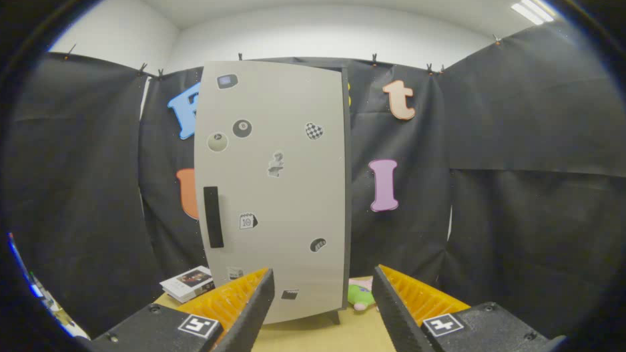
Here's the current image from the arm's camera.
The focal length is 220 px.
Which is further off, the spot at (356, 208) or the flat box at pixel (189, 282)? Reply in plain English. The spot at (356, 208), it's more distant.
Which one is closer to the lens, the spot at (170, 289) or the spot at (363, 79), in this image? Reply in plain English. The spot at (170, 289) is closer to the camera.
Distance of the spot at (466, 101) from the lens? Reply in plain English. I'd estimate 935 millimetres.
